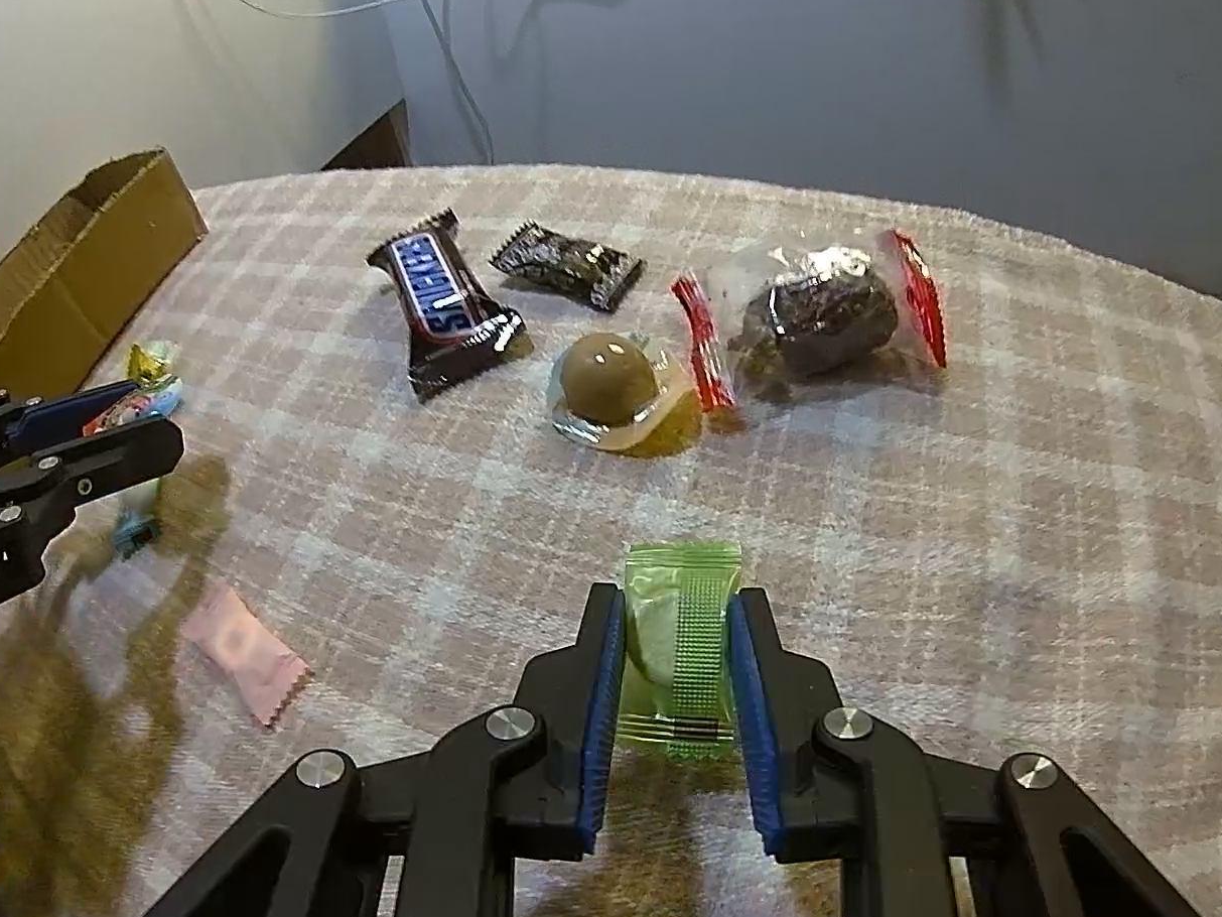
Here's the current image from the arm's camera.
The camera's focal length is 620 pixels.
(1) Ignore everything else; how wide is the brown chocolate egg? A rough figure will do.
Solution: 27 mm
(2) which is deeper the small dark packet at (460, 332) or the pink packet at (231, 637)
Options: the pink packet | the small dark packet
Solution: the small dark packet
